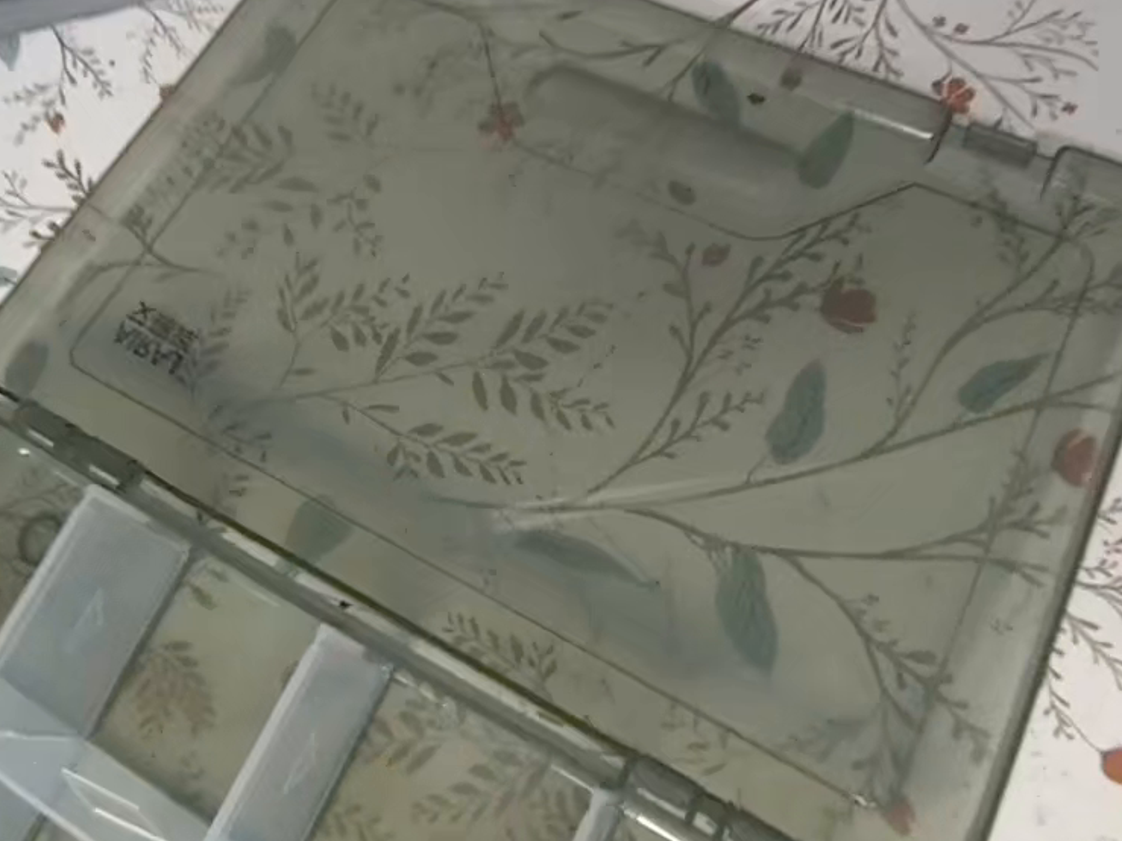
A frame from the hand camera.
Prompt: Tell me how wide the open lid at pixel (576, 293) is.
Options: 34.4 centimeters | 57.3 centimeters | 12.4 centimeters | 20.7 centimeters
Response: 20.7 centimeters

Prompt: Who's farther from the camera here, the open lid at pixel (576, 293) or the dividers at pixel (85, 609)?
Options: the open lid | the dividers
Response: the open lid

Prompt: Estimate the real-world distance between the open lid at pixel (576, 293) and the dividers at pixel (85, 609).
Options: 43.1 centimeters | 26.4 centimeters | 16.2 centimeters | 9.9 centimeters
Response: 16.2 centimeters

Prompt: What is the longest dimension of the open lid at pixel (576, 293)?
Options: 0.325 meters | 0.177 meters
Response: 0.325 meters

